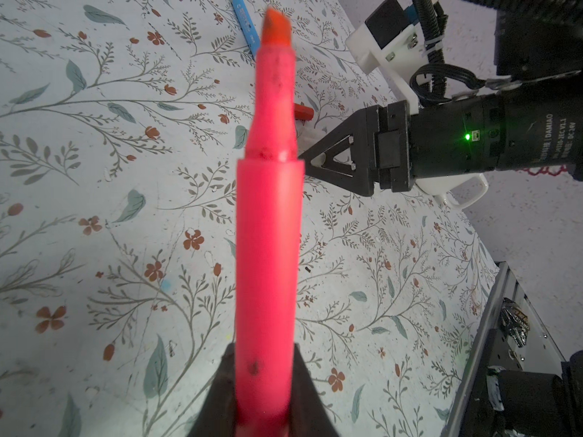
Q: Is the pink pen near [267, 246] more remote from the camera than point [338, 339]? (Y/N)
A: N.
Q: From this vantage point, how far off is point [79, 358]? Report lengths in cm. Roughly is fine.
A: Approximately 13 centimeters.
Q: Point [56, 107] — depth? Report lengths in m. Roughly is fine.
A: Approximately 0.16 meters.
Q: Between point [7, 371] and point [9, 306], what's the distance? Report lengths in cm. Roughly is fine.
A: Approximately 3 centimeters.
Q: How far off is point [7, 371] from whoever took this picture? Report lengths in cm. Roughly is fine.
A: Approximately 11 centimeters.
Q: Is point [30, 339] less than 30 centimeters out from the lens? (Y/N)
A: Y.
